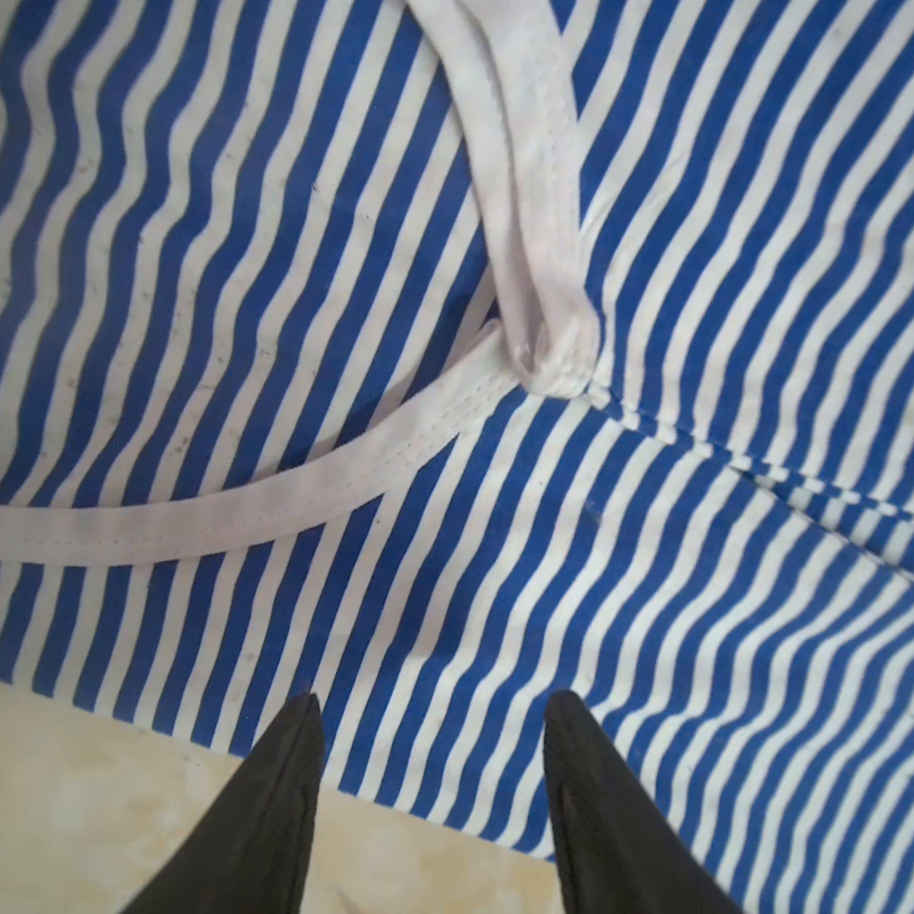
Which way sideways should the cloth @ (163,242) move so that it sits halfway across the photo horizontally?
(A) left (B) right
B
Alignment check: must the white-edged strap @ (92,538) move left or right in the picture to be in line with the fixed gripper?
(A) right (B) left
A
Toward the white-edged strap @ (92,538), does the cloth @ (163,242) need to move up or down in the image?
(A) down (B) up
A
